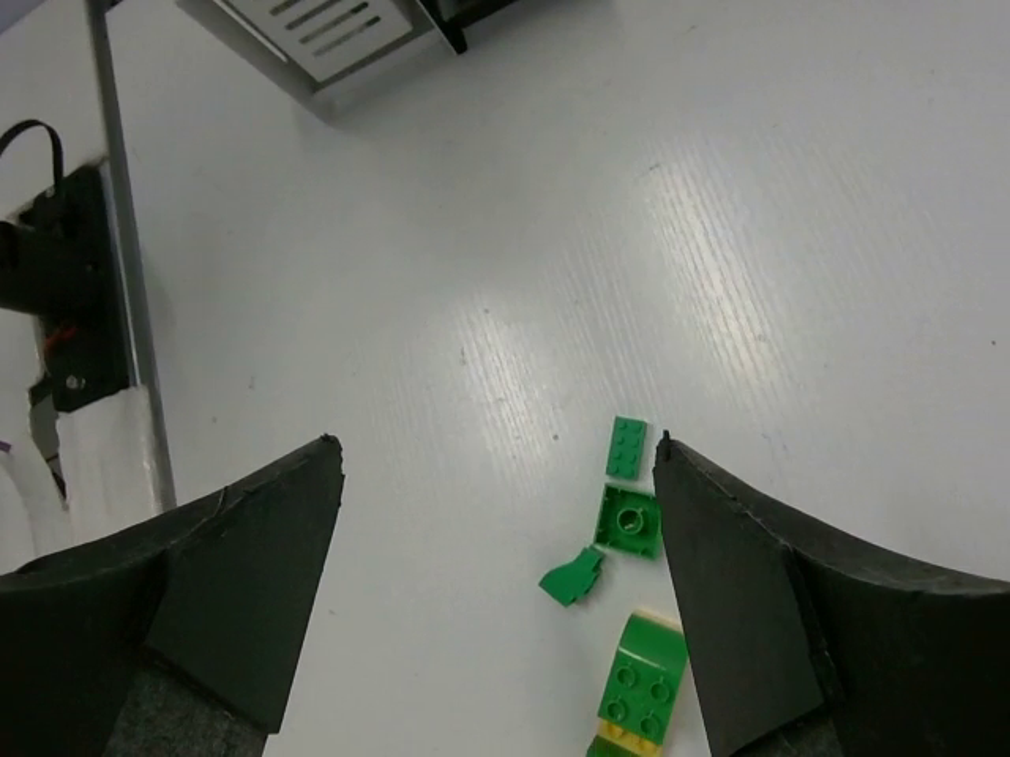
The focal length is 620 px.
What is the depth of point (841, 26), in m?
0.328
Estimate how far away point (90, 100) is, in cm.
52.9
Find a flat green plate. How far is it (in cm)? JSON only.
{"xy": [630, 447], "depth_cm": 32.6}
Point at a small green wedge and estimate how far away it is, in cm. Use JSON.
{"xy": [572, 579], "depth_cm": 32.0}
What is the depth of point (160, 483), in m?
0.443
